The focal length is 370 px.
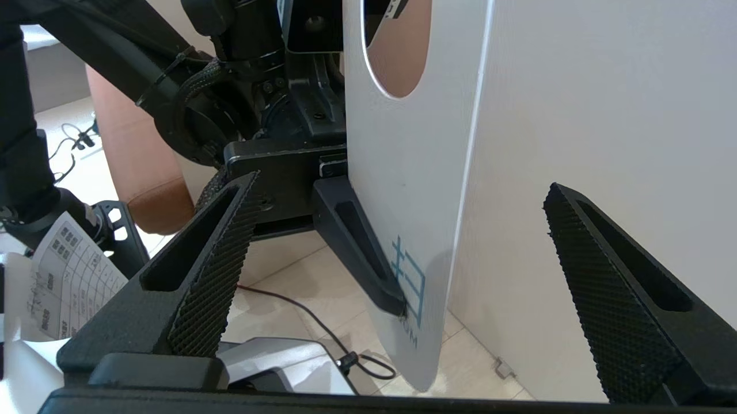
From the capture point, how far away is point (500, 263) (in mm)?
665

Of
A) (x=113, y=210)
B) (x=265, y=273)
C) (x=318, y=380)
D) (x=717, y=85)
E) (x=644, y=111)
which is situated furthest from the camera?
(x=265, y=273)

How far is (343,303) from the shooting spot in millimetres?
1025

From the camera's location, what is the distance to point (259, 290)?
1121 mm

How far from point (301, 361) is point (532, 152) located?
0.571m

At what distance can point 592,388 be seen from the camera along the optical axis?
616 mm

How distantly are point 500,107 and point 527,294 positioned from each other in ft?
1.109

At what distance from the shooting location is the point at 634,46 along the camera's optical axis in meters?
0.315

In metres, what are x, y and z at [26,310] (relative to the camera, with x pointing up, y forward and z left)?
(-0.063, 0.232, 0.219)

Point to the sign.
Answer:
(414, 172)

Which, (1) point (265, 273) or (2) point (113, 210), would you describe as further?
(1) point (265, 273)

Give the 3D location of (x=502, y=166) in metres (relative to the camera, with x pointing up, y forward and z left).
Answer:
(0.067, 0.535, -0.197)

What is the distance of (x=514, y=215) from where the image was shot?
565 mm

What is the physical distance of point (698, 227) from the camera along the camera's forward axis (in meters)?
0.343

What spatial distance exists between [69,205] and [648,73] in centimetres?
68.9

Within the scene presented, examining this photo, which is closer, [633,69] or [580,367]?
[633,69]

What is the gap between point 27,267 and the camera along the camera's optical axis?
0.254 metres

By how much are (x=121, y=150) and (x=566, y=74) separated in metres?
0.969
